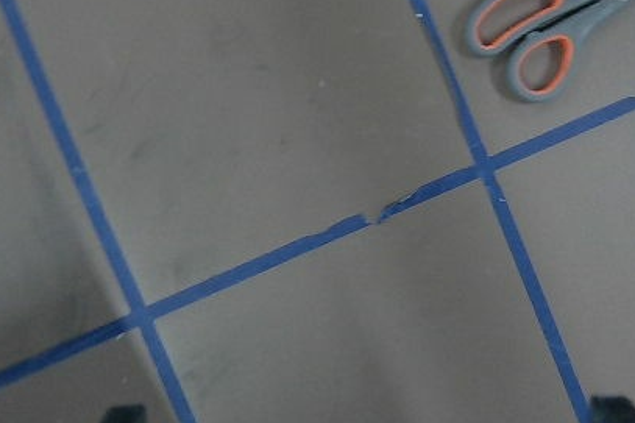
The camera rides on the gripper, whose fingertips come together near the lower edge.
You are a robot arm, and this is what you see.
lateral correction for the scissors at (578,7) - right
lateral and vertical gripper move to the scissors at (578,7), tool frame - right: 15.8 cm, up: 12.0 cm
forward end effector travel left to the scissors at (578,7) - 32.0 cm
